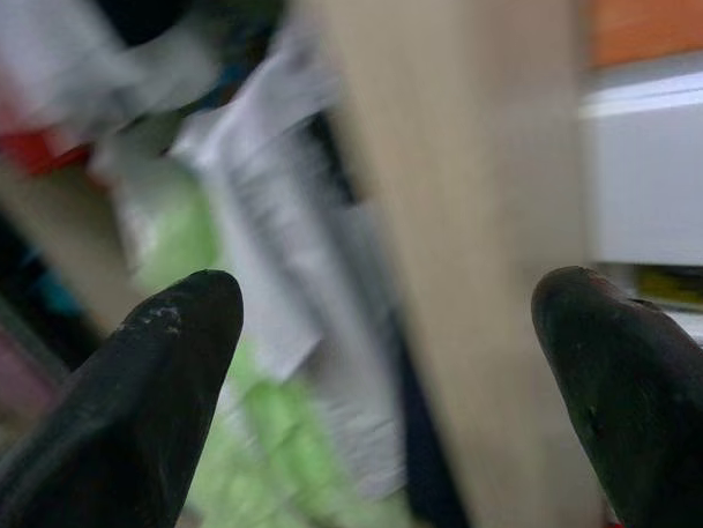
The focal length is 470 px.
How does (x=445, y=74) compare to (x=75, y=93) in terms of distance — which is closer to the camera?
(x=445, y=74)

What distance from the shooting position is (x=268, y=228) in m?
0.433

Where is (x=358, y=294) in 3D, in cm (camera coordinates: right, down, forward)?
(0.7, 3.2, 49.2)

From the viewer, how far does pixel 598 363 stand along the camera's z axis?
7.5 centimetres

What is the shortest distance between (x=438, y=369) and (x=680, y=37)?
286mm

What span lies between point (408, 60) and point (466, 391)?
16.2 centimetres

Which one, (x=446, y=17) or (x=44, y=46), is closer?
(x=446, y=17)

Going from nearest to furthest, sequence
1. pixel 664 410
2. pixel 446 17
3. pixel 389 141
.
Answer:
1. pixel 664 410
2. pixel 446 17
3. pixel 389 141

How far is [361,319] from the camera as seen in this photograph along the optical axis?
49.4 cm

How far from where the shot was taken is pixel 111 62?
1.311ft

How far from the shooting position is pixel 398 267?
208 millimetres

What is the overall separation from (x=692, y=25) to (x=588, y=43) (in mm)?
62

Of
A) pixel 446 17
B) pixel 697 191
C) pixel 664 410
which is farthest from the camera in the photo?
pixel 697 191

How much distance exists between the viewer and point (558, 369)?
90 millimetres

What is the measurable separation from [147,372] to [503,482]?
0.269m

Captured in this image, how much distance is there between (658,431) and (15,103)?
18.68 inches

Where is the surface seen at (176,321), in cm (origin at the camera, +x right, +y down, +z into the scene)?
(-2.6, 0.9, 7.0)

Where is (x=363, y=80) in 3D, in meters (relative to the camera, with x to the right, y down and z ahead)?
(0.004, -0.062, 0.158)

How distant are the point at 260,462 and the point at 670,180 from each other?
0.587 m

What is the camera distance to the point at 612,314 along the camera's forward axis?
73mm

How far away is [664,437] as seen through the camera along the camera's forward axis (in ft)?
0.198

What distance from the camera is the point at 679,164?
35.0cm

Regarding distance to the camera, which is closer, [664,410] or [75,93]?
[664,410]
